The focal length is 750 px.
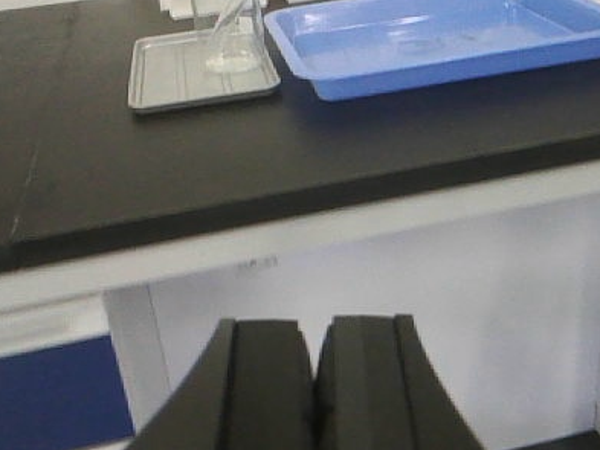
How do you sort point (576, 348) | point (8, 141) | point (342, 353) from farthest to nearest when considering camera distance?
point (576, 348) > point (8, 141) > point (342, 353)

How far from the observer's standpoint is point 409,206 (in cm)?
56.7

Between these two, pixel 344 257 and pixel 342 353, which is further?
pixel 344 257

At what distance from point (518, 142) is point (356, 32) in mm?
341

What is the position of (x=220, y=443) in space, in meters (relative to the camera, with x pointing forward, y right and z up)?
(0.091, -0.009, -0.026)

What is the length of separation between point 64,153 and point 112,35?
1.201 ft

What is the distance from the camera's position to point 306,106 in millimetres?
671

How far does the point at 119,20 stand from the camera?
1.01m

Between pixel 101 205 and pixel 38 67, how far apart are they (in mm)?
383

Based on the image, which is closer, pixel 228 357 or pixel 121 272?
pixel 228 357

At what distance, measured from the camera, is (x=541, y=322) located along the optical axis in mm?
1149

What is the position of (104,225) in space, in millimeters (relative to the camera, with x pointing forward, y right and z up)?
(519, -135, 0)

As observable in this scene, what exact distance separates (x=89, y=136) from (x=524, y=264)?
683mm

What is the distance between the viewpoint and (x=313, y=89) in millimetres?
708

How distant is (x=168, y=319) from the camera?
39.73 inches

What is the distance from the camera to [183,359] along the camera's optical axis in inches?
41.11

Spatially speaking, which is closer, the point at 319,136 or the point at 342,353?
the point at 342,353

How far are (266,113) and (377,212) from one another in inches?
6.43

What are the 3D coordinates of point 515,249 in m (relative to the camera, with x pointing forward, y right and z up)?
(1.076, 0.309, -0.035)

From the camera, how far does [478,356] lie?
1154mm

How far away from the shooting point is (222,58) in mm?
757

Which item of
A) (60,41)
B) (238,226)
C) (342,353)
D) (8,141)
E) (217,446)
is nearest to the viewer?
(217,446)

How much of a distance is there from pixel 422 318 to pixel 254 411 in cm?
102.3
